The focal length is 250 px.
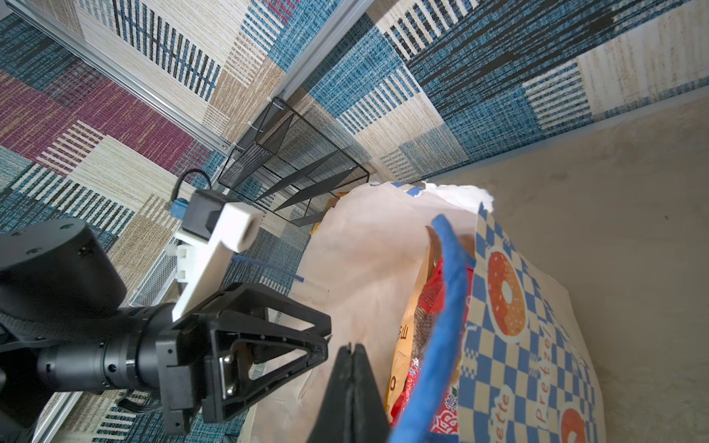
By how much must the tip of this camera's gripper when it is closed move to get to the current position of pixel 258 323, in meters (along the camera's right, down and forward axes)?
(-0.066, 0.020, 0.086)

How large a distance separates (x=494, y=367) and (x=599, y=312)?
286 mm

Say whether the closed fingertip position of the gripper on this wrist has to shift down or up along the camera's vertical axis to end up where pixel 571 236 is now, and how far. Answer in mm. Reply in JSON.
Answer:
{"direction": "up", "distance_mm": 28}

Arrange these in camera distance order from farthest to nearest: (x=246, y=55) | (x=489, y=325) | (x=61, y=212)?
(x=61, y=212), (x=246, y=55), (x=489, y=325)

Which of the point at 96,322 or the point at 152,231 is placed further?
the point at 152,231

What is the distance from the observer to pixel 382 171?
724 millimetres

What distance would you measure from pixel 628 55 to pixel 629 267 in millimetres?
279

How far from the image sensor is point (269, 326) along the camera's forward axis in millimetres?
182

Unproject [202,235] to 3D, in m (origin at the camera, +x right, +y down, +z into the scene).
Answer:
(-0.110, 0.012, 0.185)

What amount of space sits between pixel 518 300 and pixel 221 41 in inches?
26.08

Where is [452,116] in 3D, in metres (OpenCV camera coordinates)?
(0.210, -0.198, 0.514)

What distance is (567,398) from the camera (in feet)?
0.584

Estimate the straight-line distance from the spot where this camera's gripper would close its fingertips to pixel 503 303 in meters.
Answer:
0.102

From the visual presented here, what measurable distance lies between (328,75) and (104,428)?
0.937 meters

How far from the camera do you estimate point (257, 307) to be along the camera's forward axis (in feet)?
0.739

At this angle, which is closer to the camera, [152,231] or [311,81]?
[311,81]

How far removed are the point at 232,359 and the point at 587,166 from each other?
0.524 metres

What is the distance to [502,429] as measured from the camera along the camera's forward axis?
119 mm

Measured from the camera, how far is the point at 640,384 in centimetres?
25.1

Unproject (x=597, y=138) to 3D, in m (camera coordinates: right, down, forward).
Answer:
(0.391, -0.118, 0.393)

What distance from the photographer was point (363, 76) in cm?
50.6

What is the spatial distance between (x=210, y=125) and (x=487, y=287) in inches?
35.27

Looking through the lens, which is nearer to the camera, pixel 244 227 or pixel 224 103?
pixel 244 227

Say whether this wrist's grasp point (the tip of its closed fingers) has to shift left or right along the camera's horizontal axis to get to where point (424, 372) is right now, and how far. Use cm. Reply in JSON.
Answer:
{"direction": "right", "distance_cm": 2.2}

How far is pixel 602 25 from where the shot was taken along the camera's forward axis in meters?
0.334

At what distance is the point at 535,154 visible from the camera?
1.502ft

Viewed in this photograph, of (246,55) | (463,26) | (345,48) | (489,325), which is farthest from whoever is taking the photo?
(246,55)
